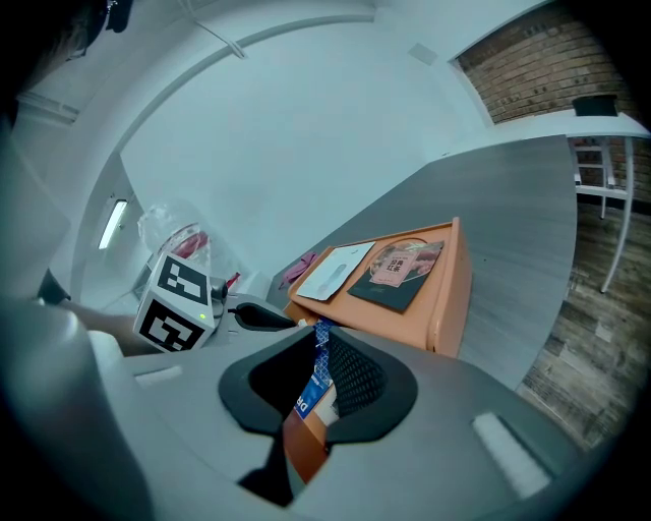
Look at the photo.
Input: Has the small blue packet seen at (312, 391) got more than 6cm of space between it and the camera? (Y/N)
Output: Y
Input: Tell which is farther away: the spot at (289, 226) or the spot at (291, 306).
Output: the spot at (289, 226)
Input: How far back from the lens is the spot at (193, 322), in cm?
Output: 10.0cm
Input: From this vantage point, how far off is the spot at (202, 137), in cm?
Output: 53.9cm
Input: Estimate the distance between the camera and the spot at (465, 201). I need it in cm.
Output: 26.5cm
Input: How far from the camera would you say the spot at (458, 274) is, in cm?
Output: 10.0cm
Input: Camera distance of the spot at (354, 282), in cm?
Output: 18.5cm
